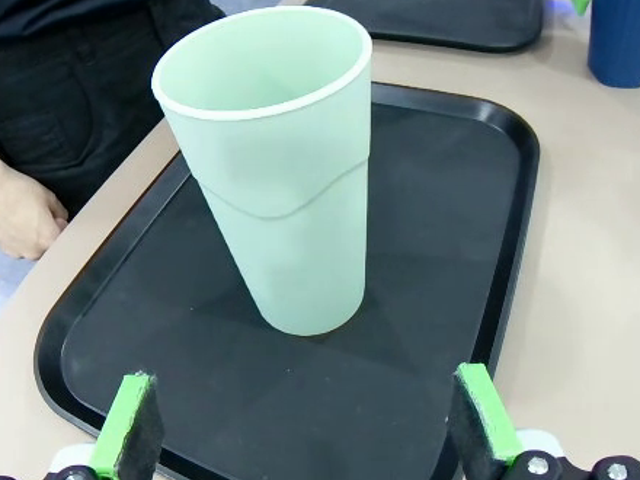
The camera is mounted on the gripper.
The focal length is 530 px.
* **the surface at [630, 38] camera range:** 0.39 m
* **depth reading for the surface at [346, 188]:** 0.22 m
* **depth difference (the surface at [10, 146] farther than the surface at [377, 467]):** 0.23 m
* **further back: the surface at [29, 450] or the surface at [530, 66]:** The surface at [530, 66]
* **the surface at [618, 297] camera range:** 0.29 m
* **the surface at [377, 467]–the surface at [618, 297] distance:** 0.18 m
